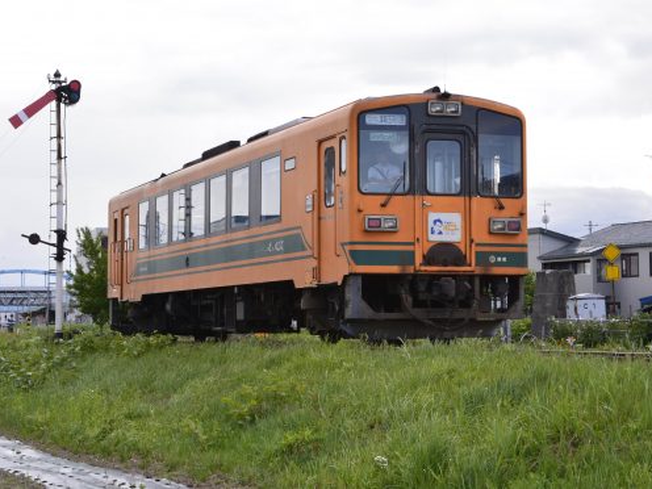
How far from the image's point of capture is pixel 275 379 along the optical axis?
10703mm

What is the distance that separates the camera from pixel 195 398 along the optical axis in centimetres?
1166

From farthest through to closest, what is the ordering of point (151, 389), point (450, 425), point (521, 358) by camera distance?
point (151, 389)
point (521, 358)
point (450, 425)

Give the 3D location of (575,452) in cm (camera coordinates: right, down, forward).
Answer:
(159, 133, 664)

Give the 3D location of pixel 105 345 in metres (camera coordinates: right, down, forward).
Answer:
(-3.99, 1.82, 18.69)

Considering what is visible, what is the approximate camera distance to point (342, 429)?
28.3 ft

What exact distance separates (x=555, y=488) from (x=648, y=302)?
42.0 m

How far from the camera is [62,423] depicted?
1262 centimetres

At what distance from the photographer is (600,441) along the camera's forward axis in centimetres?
665

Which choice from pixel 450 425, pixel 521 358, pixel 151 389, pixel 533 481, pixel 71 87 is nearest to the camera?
pixel 533 481

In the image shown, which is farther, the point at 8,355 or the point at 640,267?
the point at 640,267

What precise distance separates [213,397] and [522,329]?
72.5 feet

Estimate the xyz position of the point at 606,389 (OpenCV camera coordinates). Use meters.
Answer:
(1.96, 1.02, 7.29)

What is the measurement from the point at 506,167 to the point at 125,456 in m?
6.78

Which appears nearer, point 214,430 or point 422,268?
point 214,430

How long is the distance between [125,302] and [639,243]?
33179 mm

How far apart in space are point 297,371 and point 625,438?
5.19 m

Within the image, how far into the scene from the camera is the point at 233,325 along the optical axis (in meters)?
18.0

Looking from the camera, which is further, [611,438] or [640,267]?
[640,267]

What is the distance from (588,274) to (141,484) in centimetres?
4911

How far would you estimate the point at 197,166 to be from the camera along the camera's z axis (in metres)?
19.2

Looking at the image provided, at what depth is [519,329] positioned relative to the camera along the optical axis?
1265 inches

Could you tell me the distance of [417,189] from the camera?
1372 cm
